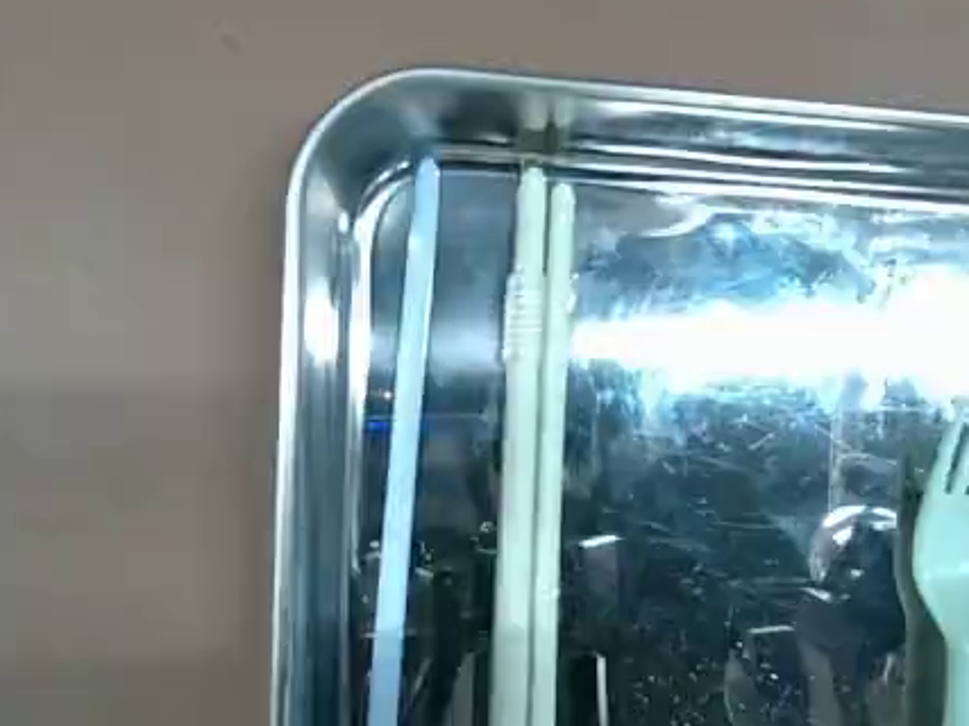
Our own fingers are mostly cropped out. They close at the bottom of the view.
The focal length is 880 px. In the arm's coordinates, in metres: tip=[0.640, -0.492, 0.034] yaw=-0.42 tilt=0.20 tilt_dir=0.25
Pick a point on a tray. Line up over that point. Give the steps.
Tray: at (811, 277)
Where the gripper would land: (507, 663)
Gap right in the image: about 0.068 m
Gap up in the image: about 0.081 m
Image right, in the arm's axes = (cos(yaw), sin(yaw)) = (cos(-0.42), sin(-0.42)) = (0.913, -0.408)
Image up, in the arm's axes = (-sin(yaw), cos(yaw)) = (0.408, 0.913)
Move = gap right * image right + gap up * image up = 0.068 * (0.913, -0.408) + 0.081 * (0.408, 0.913) = (0.095, 0.046) m
Target = tip + move = (0.640, -0.492) + (0.095, 0.046) = (0.735, -0.446) m
Distance to move = sqrt(0.095^2 + 0.046^2) = 0.106 m
Already lined up (within 0.02 m)? 0.106 >= 0.02, so no
